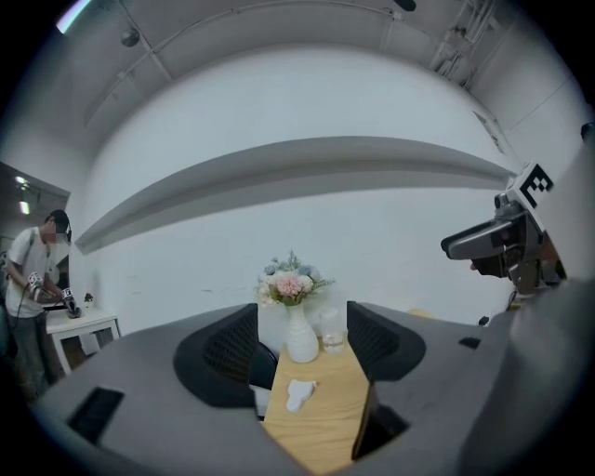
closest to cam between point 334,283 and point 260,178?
It looks like point 334,283 is nearer.
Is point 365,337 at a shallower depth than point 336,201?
yes
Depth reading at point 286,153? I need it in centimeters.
It's roughly 51.0 centimeters from the lens.
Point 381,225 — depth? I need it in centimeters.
I'd say 55.8 centimeters.
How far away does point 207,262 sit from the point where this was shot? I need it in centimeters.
Estimated at 54.9 centimeters.
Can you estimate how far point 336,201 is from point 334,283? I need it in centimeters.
Close to 33.9 centimeters.
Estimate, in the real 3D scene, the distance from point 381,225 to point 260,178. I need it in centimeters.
I get 58.1 centimeters.
